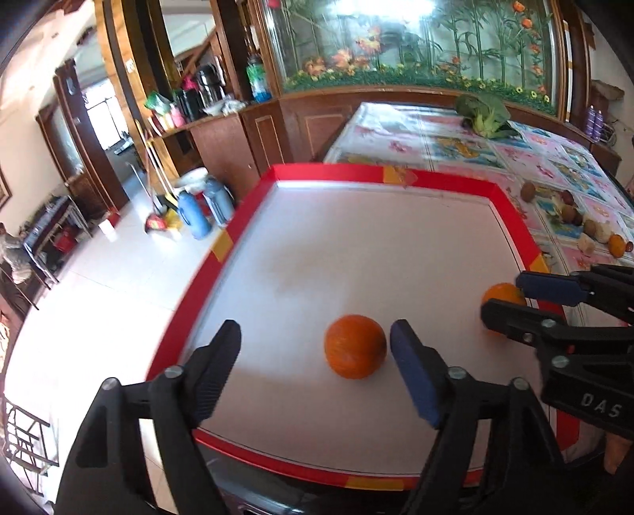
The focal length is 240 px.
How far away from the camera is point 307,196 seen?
249 millimetres

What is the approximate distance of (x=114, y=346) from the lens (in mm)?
1033

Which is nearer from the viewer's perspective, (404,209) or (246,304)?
(246,304)

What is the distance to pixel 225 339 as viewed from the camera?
92mm

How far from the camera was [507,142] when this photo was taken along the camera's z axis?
34.8cm

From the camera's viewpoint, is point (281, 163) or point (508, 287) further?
point (281, 163)

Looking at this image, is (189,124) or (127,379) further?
(189,124)

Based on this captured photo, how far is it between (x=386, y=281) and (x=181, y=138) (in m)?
2.044

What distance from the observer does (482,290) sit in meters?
0.146

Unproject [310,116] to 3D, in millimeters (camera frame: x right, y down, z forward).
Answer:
(-22, -825, 1220)

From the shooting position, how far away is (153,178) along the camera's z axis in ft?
5.456

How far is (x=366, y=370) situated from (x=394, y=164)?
0.286m

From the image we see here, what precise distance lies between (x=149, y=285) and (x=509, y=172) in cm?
178.0

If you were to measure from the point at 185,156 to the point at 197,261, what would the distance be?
94.9 cm

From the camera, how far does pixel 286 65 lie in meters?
1.060

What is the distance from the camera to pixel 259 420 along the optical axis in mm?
112

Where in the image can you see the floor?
(99, 297)

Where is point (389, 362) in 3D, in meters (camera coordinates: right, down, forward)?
(0.043, 0.058, 0.126)
